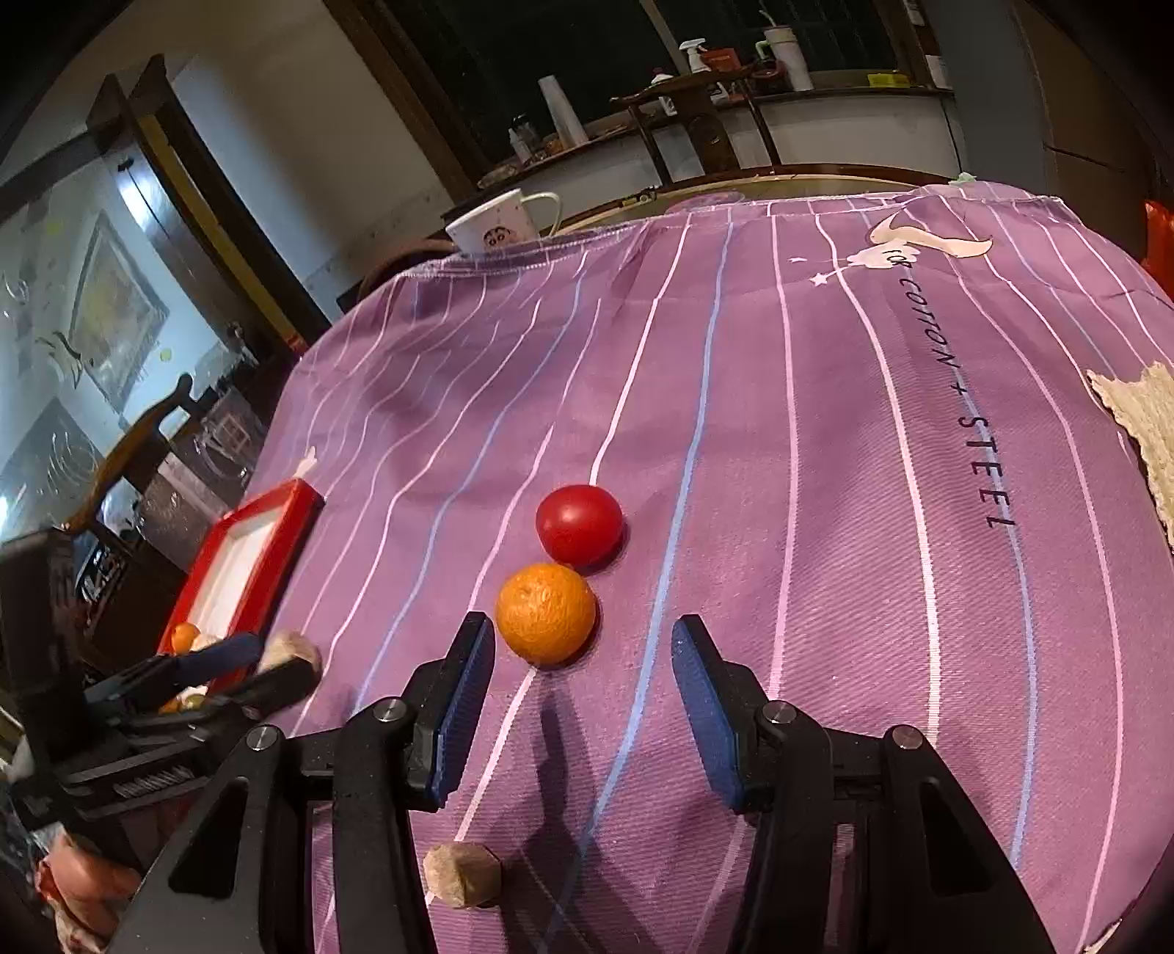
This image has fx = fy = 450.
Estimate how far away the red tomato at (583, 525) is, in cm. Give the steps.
Physical span ≈ 3.3 cm
Edge pixels: (536, 525), (623, 525)
Span in the image = 623 − 536 = 87 px
Depth = focal length × physical span / span in the image = 450 × 3.3 / 87 = 17.1 cm
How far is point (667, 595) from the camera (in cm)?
15.1
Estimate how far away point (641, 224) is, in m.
0.382
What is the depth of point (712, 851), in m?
0.091
